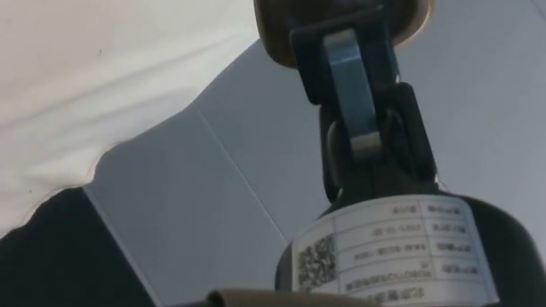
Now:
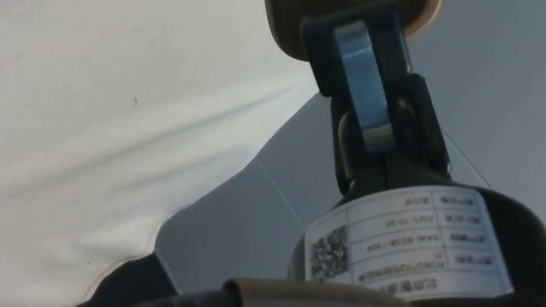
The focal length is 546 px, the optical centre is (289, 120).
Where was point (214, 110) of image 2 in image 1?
[167, 57]
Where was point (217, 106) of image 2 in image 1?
[170, 54]
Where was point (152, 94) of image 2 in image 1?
[115, 46]
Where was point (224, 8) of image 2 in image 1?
out of view
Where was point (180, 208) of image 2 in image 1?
[120, 141]
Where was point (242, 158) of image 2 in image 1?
[184, 96]
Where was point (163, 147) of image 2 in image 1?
[116, 90]
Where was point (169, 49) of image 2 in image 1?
[138, 8]
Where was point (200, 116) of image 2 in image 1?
[154, 63]
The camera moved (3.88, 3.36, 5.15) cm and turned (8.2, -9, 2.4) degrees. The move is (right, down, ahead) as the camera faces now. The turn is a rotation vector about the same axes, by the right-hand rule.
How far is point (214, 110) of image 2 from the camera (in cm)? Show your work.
Match in image 1: (167, 57)
Lens distortion: small
Without the rotation = (167, 57) rotated by (-8.2, 9, -2.4) degrees = (254, 139)
Disparity in x = 254 - 214 = 40 px
Pixels from centre = 254 - 289 = -35 px
Depth = (focal length * move right - pixels from centre * move ahead) / disparity = (546 * 3.88 - (-35) * 5.15) / 40 = (2118.48 - (-180.25)) / 40 = 2298.73 / 40 = 57.5 cm
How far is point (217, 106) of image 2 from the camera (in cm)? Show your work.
Match in image 1: (170, 54)
Lens distortion: small
Without the rotation = (170, 54) rotated by (-8.2, 9, -2.4) degrees = (257, 136)
Disparity in x = 257 - 217 = 40 px
Pixels from centre = 257 - 289 = -32 px
Depth = (focal length * move right - pixels from centre * move ahead) / disparity = (546 * 3.88 - (-32) * 5.15) / 40 = (2118.48 - (-164.8)) / 40 = 2283.28 / 40 = 57.1 cm
